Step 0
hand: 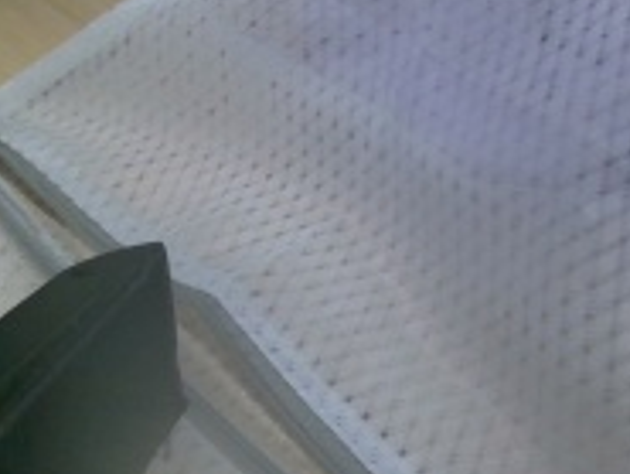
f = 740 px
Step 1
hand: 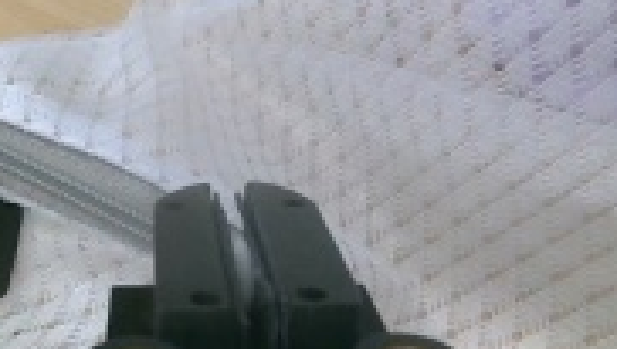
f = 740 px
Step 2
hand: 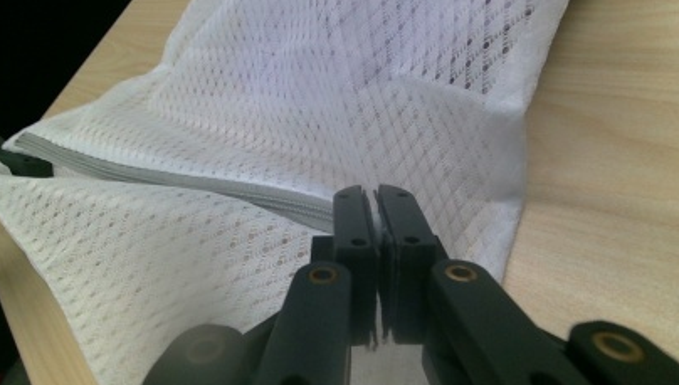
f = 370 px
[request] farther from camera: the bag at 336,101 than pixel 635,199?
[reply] Yep
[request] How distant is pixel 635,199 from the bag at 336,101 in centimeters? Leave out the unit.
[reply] 12.3
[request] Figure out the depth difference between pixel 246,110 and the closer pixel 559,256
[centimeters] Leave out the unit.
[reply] 9.0
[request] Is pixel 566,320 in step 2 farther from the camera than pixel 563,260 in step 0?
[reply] Nope
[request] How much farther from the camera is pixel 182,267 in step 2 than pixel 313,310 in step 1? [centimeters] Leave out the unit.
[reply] 8.3
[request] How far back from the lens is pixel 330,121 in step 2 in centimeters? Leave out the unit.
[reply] 17.8
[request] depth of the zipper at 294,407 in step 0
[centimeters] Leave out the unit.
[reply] 19.5
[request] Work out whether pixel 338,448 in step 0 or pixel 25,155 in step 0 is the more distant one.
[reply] pixel 25,155 in step 0
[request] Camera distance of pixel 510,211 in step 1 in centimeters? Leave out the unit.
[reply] 15.8
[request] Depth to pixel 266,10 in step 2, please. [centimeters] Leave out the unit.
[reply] 20.8
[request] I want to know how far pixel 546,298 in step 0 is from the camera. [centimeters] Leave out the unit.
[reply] 18.2
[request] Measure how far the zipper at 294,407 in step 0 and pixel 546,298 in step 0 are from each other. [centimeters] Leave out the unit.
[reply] 7.0
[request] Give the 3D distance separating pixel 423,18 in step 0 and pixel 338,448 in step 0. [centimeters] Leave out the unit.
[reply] 13.1
